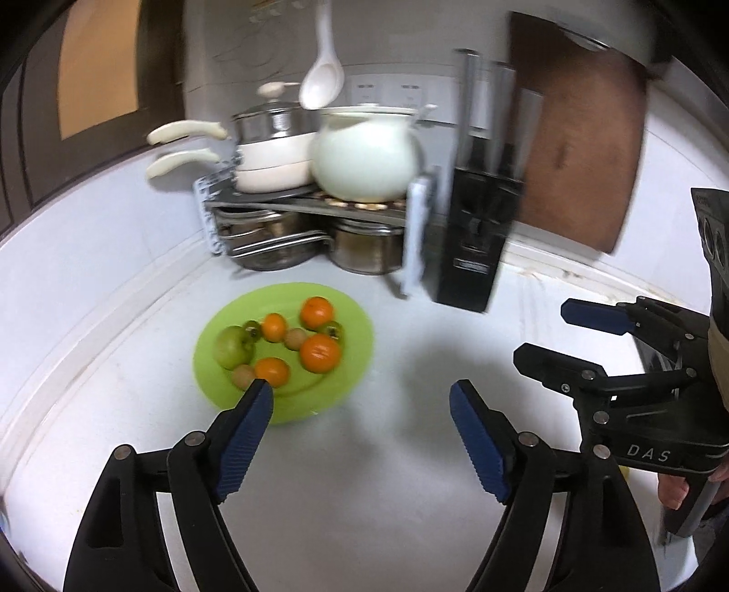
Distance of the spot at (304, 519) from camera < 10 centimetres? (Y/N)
N.

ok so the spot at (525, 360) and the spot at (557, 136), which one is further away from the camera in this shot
The spot at (557, 136).

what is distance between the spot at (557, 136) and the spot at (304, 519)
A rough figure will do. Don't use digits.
Fifty-nine centimetres.

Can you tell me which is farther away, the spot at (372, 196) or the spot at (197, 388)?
The spot at (372, 196).

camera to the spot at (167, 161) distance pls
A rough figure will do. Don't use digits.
Thirty-two centimetres.

